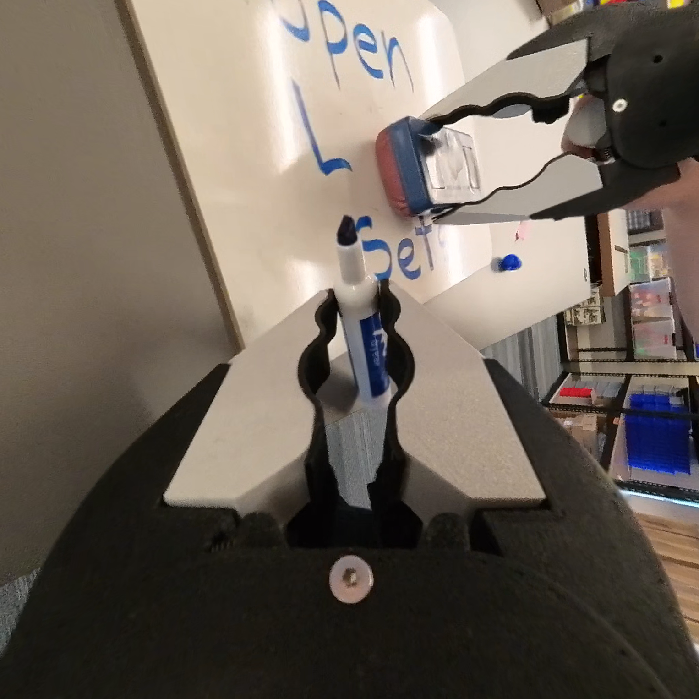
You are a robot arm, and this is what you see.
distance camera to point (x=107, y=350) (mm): 116
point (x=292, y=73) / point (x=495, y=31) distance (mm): 422
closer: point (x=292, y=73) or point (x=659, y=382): point (x=292, y=73)
